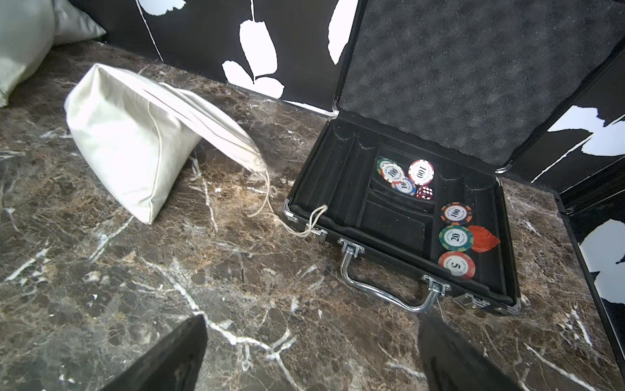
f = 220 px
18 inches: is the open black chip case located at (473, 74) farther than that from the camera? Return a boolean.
False
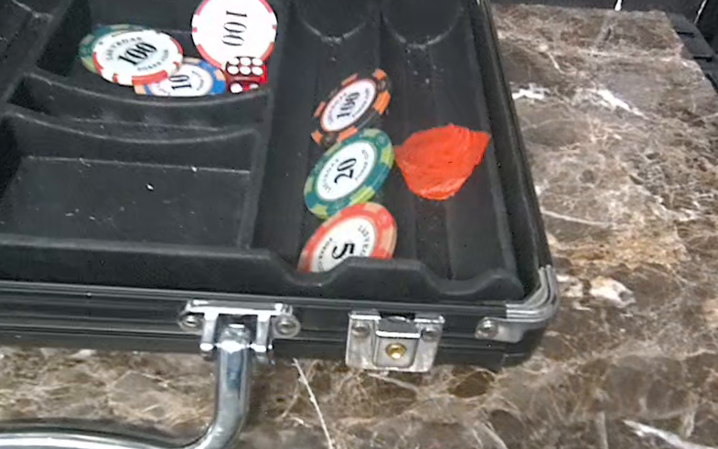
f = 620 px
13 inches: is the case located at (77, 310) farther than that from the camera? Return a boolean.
False
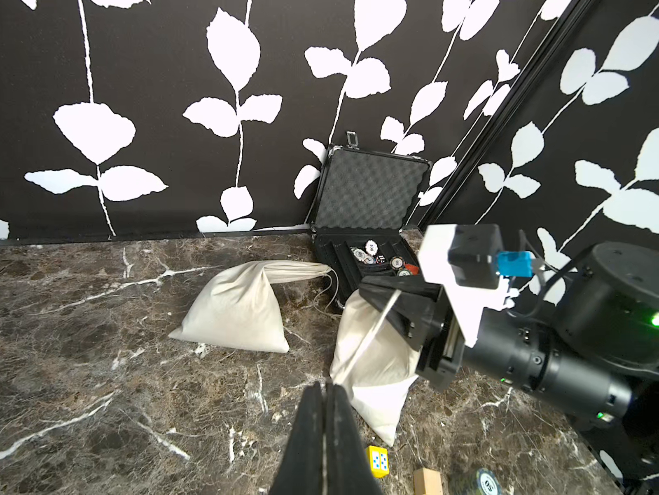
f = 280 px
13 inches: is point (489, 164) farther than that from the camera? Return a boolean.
True
